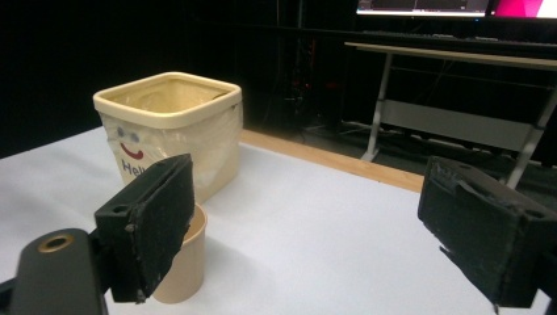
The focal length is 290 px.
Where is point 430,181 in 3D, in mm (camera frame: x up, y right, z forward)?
(-7, 43, 80)

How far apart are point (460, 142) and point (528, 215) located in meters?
2.431

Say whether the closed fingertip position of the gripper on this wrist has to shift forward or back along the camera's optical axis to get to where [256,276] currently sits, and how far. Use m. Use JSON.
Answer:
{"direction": "forward", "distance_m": 0.196}

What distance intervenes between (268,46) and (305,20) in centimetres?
43.0

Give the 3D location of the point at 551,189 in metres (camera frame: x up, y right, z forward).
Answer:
(-0.189, 1.587, 1.650)

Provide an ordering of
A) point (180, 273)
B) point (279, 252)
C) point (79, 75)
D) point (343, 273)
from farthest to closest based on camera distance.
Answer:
point (79, 75) > point (279, 252) > point (343, 273) > point (180, 273)

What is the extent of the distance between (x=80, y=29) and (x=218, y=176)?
0.739 m

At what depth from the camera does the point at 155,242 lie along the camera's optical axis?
0.076 metres

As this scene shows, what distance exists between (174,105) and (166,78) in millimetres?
47

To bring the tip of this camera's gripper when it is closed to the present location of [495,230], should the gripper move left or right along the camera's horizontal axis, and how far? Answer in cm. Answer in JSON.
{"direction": "right", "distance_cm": 3.5}

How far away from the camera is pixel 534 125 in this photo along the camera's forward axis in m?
1.372

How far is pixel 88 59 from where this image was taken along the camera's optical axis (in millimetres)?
853

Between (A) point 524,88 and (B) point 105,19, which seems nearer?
(B) point 105,19

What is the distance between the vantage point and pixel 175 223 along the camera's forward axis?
8.7 cm

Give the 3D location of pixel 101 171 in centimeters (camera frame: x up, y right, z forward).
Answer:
(-2.4, -29.8, 48.0)

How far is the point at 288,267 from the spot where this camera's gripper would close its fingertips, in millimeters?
238

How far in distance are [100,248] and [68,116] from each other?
96.1 cm

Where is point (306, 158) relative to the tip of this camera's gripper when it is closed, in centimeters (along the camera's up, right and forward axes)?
(0.4, 5.0, 47.7)

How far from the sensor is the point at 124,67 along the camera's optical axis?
38.07 inches

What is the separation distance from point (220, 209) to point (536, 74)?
81.31 inches

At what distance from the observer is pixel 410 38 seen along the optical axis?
3.577 feet

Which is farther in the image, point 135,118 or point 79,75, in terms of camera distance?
point 79,75

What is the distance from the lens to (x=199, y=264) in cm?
27.7

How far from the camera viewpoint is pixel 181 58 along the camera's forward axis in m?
1.235

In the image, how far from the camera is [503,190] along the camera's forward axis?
6.1cm

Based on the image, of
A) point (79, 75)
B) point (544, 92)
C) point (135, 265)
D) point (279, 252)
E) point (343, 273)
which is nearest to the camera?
point (135, 265)

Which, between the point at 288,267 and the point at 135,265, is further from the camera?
the point at 288,267
